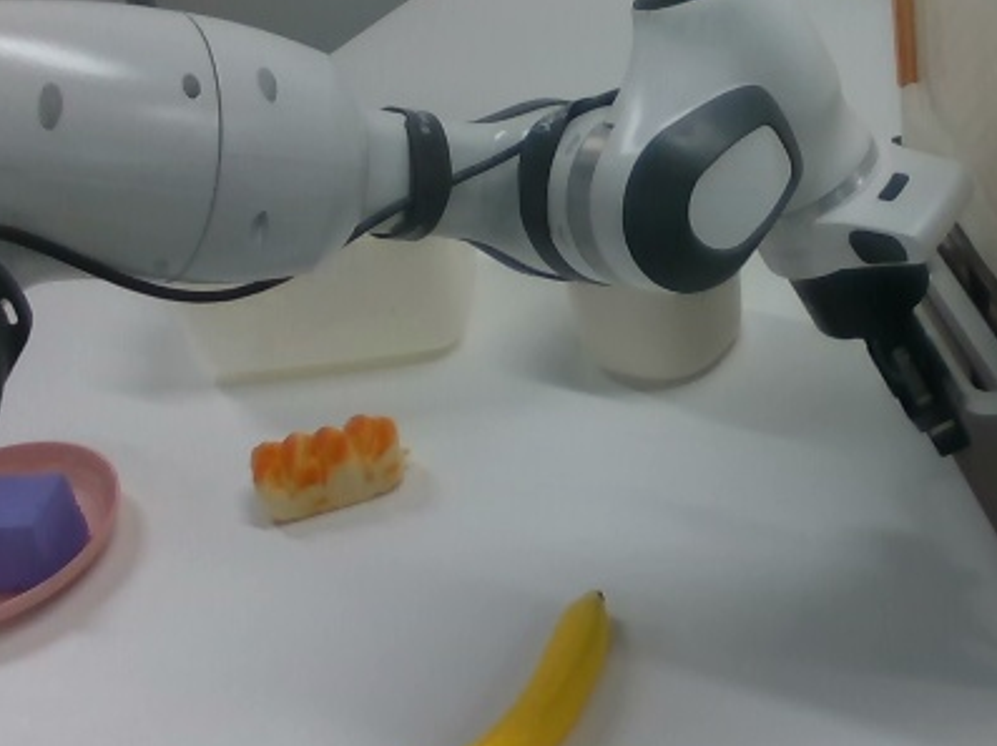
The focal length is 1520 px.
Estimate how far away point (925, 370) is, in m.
0.89
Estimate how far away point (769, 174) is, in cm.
75.7
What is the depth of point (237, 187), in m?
0.58
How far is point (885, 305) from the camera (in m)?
0.86
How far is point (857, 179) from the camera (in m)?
0.82
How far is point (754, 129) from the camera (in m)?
0.75
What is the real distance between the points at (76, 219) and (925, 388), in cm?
48.6
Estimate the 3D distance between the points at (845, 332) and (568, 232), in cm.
19.0
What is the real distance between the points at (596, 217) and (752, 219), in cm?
7.7
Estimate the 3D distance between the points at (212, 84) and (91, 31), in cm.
4.6
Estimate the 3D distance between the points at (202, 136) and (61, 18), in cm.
6.5
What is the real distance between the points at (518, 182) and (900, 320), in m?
0.23
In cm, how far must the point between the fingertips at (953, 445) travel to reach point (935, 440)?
1.9
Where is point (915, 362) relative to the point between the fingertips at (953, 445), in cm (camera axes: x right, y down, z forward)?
-3.5, -5.6, -7.4
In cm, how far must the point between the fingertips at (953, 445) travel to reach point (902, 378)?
10.1
